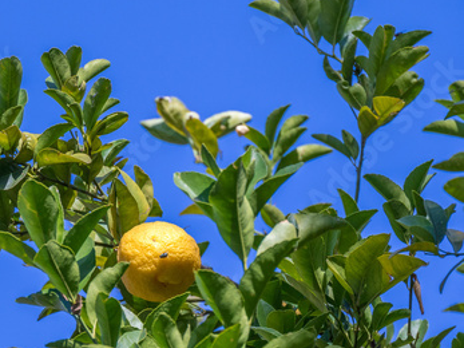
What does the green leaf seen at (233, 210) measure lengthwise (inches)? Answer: 3.2 inches
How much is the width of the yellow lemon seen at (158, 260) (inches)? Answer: 3.0 inches
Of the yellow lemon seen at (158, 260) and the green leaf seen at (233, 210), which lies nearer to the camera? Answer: the green leaf
